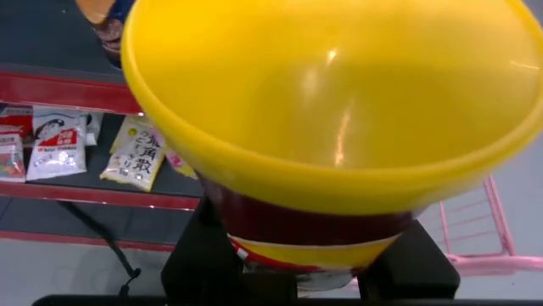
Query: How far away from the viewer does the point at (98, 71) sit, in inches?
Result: 13.3
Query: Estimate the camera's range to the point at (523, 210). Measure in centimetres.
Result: 138.4
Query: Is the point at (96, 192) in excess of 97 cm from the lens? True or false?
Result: False
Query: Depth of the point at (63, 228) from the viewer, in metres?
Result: 1.031
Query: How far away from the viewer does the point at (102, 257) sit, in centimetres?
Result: 104.8
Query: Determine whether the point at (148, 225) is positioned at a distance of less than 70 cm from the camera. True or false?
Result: False
